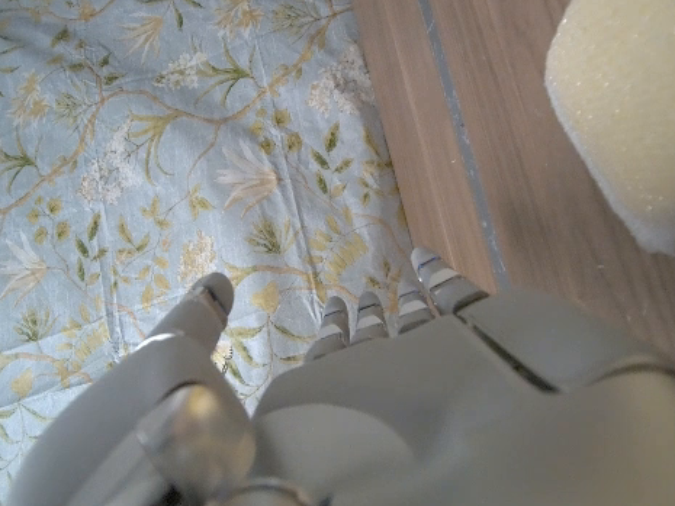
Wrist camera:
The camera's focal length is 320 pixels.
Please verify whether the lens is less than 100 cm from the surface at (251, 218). yes
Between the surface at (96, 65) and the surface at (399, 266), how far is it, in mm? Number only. 651
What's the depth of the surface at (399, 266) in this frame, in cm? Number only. 47.9
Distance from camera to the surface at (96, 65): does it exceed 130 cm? no
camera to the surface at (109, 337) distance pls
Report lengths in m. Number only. 0.493
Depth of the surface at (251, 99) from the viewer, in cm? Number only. 55.1
